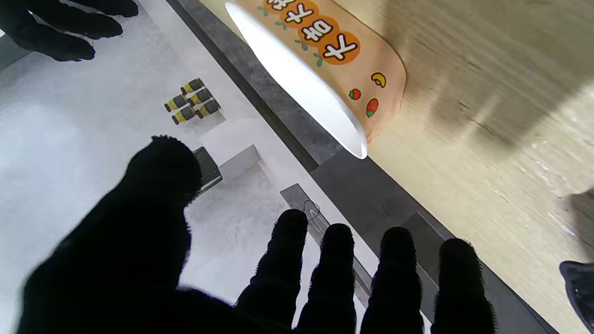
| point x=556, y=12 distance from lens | 0.082 m |
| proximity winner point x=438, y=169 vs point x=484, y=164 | Point x=484, y=164 |
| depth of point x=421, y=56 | 0.142 m |
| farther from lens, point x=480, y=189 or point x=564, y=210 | Point x=480, y=189 |
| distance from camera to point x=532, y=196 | 0.153 m |
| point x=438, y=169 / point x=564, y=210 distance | 0.087 m |
